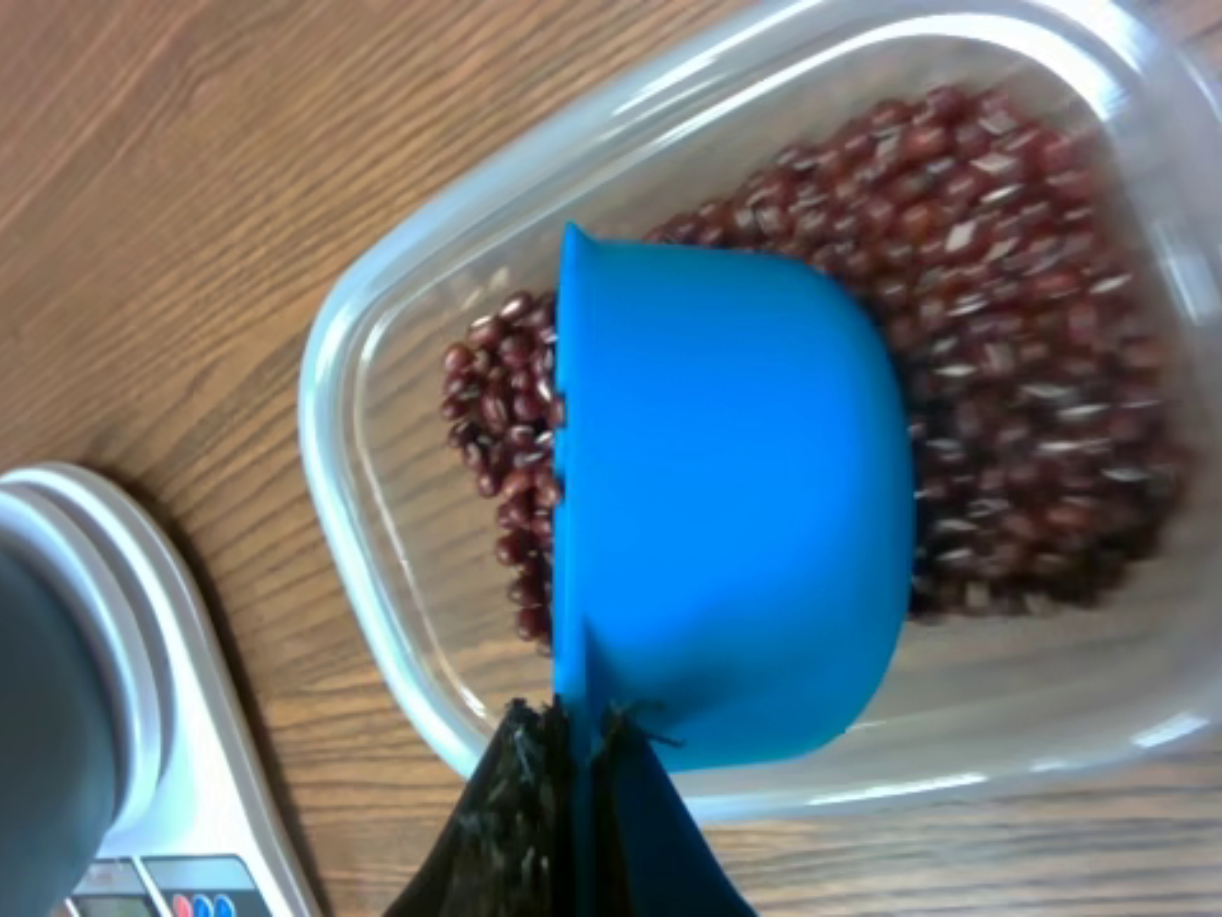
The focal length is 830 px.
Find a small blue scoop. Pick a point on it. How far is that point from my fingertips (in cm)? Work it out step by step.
Where the fingertips would meet: at (592, 757), depth ≈ 9.5 cm
Small blue scoop: at (729, 485), depth ≈ 10.7 cm
Ahead = object depth - fingertip depth = 10.7 - 9.5 = 1.2 cm
Right of the fingertips ≈ 1.8 cm
Down from the fingertips ≈ -3.1 cm
Distance = sqrt(ahead^2 + right^2 + down^2) = sqrt(1.2^2 + 1.8^2 + (-3.1)^2) = 3.8 cm
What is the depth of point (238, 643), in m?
0.309
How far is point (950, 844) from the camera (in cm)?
19.5
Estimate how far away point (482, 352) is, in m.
0.180
